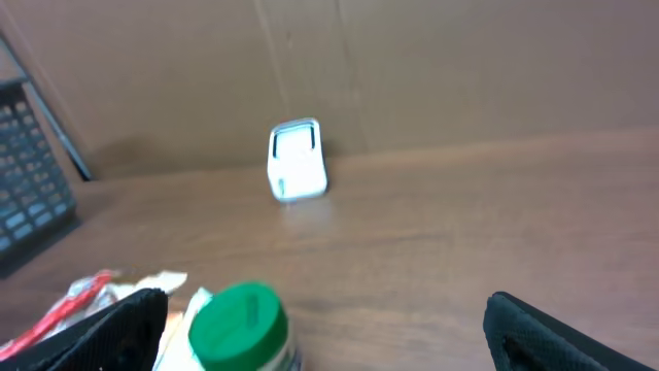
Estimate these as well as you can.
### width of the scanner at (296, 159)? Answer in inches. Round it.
4 in

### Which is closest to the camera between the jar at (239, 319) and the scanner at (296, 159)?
the jar

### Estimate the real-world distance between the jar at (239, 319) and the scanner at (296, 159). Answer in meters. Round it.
0.33 m

